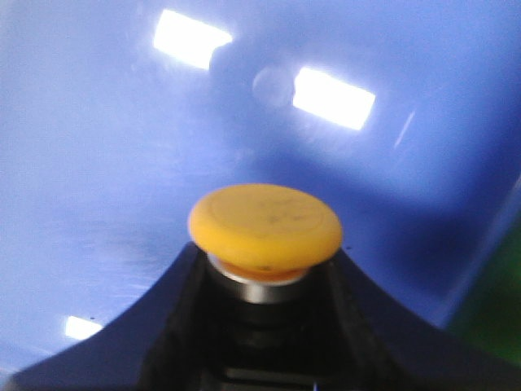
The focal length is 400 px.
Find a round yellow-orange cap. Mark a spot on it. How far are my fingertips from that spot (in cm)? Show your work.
Where the fingertips would meet: pixel (259, 293), depth ≈ 11.6 cm
Round yellow-orange cap: pixel (261, 227), depth ≈ 9.8 cm
Ahead = object depth − fingertip depth = 9.8 − 11.6 = -1.8 cm
Right of the fingertips ≈ 0.1 cm
Down from the fingertips ≈ -2.1 cm
Total distance = √(ahead² + right² + down²) = √((-1.8)² + 0.1² + (-2.1)²) = 2.8 cm
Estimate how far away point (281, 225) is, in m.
0.100
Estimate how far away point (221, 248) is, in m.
0.096
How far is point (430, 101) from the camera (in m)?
0.141
